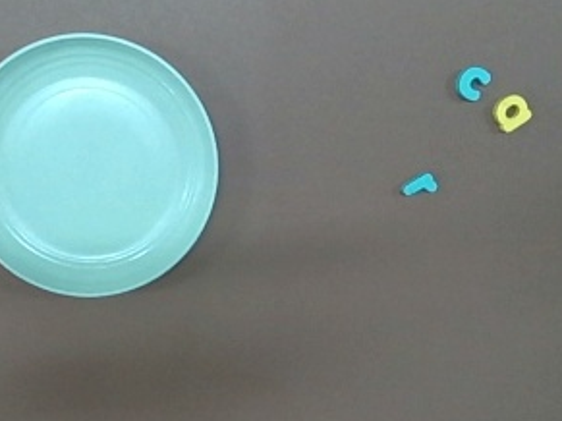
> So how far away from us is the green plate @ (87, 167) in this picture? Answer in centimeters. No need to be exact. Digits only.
57
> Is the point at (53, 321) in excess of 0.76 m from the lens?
no
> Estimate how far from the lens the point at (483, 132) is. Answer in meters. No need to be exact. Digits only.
0.63
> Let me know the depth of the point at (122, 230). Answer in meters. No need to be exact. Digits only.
0.58
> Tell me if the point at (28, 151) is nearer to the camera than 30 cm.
no
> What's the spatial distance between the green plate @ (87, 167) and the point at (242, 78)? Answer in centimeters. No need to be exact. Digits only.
14
